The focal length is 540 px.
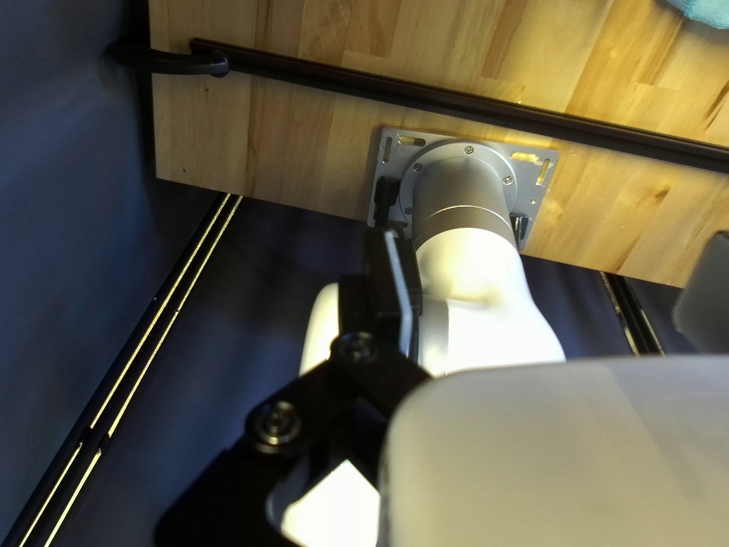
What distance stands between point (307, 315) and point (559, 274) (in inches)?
15.37

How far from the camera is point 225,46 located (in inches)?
20.46

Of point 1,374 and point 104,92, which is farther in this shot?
point 104,92

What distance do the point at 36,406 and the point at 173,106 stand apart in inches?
13.36

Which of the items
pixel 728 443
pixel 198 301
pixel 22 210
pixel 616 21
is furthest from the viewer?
pixel 198 301

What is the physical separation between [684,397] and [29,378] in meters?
0.553

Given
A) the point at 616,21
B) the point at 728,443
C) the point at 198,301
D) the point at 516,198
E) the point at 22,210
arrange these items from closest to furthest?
the point at 728,443, the point at 22,210, the point at 616,21, the point at 516,198, the point at 198,301

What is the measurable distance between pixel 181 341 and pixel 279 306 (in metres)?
0.164

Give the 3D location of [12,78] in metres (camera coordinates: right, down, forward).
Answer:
(-0.260, -0.144, 0.377)

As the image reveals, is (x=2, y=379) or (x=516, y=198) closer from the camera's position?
(x=2, y=379)

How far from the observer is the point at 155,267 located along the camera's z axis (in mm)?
751

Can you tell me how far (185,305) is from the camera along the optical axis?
31.76 inches

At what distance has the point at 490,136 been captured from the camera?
563mm

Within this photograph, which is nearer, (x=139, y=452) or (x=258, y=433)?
(x=258, y=433)

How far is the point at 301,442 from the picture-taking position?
9.2 cm

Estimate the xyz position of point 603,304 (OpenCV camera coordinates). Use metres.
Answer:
(0.344, 0.044, 0.815)

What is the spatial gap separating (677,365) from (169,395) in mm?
706

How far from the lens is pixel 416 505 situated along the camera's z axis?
6.5 cm

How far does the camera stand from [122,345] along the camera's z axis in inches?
27.75

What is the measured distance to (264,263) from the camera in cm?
91.3

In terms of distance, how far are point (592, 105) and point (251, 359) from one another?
53.4 centimetres

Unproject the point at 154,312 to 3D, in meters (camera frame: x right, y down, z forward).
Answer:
(-0.312, 0.057, 0.777)

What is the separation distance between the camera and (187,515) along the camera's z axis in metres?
0.081
